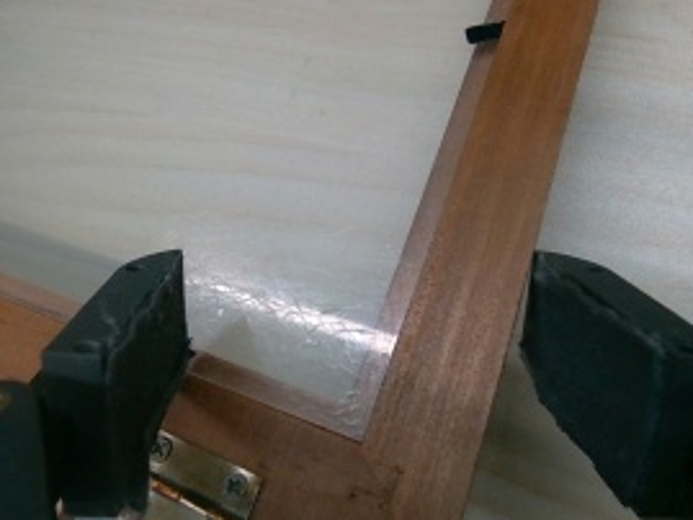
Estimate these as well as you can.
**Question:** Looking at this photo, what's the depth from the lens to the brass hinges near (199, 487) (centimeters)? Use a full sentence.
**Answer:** In camera coordinates, the brass hinges near (199, 487) have a depth of 9.1 centimetres.

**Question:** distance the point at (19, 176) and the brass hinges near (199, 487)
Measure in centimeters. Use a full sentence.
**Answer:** In the real scene, the point at (19, 176) and the brass hinges near (199, 487) are separated by 15.0 centimetres, point to point.

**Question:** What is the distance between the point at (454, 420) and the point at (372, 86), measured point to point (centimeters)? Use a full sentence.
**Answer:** The segment joining the point at (454, 420) and the point at (372, 86) has a length of 10.5 centimetres.

